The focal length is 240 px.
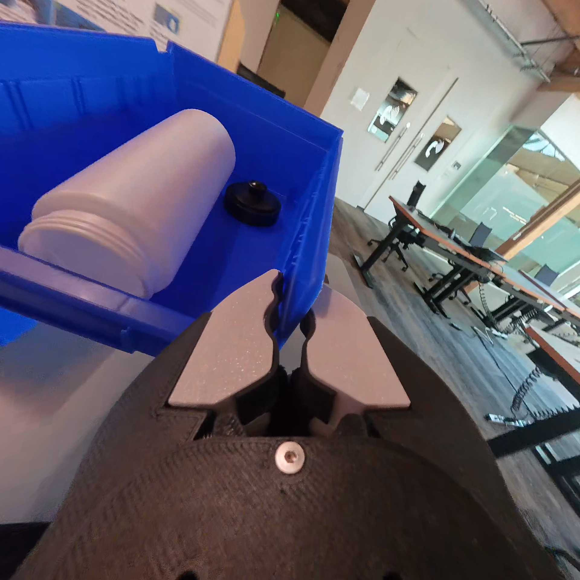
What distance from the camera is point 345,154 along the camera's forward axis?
4378 millimetres

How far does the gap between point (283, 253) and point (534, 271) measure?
642.1cm

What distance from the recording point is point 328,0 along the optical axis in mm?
4523

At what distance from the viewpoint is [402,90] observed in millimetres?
3840

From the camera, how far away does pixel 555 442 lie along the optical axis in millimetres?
2073

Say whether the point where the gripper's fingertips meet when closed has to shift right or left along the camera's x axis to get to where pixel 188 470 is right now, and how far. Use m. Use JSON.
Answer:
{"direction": "left", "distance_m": 0.018}

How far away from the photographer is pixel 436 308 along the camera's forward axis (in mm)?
2912

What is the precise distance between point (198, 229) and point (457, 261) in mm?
2734

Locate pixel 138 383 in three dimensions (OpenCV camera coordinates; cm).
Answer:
(-4.3, 2.6, 6.9)

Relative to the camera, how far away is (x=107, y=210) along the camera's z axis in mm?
124

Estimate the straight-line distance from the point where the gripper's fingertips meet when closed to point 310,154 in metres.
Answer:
0.226

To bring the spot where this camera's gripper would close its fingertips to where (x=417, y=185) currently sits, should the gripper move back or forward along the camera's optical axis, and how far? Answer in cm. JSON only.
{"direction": "forward", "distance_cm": 291.5}

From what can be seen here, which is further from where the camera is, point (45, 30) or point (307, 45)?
point (307, 45)

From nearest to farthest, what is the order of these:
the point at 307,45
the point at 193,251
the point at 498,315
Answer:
the point at 193,251, the point at 498,315, the point at 307,45

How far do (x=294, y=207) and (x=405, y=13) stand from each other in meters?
4.933

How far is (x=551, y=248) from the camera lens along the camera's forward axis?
183.01 inches

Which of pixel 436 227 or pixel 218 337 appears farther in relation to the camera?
pixel 436 227

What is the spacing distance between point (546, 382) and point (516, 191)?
3384 mm

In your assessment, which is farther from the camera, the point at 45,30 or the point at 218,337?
the point at 45,30

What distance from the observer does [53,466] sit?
200mm

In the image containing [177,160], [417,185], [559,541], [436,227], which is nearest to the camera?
[177,160]

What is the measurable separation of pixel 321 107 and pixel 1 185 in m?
4.925

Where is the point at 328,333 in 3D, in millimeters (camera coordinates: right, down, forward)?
(14, 15, 86)

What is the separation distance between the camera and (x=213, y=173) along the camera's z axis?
20.9cm

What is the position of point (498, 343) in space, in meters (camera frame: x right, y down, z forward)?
(2.737, 0.699, 3.188)

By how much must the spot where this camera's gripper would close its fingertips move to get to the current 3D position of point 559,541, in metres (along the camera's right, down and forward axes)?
(1.468, 1.377, 1.180)

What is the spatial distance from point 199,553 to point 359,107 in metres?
5.054
